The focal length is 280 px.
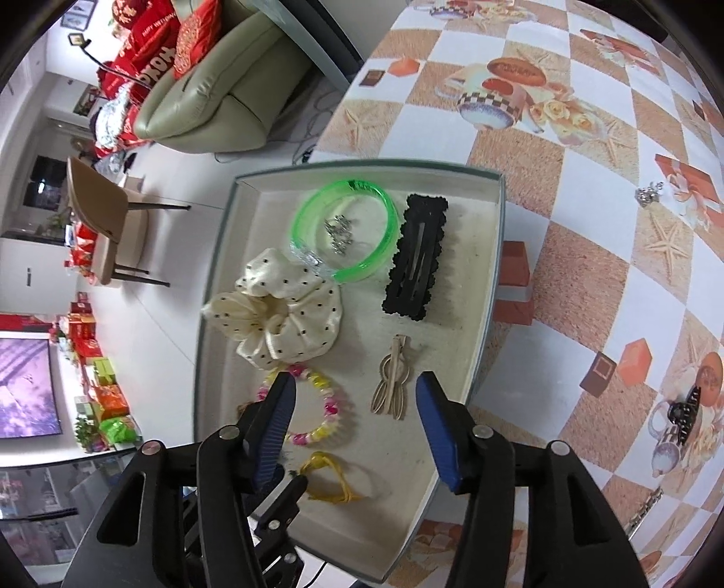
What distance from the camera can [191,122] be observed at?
0.643 m

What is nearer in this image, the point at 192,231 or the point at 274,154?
the point at 274,154

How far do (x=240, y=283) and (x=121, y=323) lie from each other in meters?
2.386

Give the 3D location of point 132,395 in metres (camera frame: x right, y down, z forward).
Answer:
(-1.744, 0.677, 1.596)

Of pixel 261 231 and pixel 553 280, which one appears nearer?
pixel 553 280

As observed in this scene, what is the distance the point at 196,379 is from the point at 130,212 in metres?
1.955

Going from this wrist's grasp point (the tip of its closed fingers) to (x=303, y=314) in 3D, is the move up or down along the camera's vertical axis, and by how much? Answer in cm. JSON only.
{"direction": "up", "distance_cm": 3.3}

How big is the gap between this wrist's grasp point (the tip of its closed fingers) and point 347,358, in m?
0.060

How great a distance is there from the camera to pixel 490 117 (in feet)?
0.505

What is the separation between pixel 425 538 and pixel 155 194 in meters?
2.337

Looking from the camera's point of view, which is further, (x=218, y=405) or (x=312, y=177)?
(x=218, y=405)

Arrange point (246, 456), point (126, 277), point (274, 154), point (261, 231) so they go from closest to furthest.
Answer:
point (246, 456) < point (261, 231) < point (274, 154) < point (126, 277)

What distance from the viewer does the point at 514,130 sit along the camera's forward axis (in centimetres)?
14.7

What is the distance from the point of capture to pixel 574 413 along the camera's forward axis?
12.6 centimetres

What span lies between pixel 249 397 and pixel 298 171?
192 millimetres

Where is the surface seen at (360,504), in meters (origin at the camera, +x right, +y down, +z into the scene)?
(0.005, 0.152, 0.178)

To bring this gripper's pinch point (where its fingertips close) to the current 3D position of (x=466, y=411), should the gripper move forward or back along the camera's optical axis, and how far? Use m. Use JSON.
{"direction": "back", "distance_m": 0.040}

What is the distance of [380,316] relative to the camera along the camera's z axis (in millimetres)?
181

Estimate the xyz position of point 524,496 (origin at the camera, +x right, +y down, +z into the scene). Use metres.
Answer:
(0.116, 0.129, 0.132)

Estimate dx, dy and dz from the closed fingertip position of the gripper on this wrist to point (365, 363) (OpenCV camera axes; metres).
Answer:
(0.006, 0.000, 0.054)

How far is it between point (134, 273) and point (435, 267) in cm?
210.3

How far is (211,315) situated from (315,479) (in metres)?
0.150

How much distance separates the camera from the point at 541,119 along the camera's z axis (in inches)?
5.35

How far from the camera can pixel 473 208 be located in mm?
159

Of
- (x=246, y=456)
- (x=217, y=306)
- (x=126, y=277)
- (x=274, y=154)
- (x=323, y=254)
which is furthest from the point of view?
(x=126, y=277)

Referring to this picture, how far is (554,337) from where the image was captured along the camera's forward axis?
0.137 meters

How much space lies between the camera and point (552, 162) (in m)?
0.136
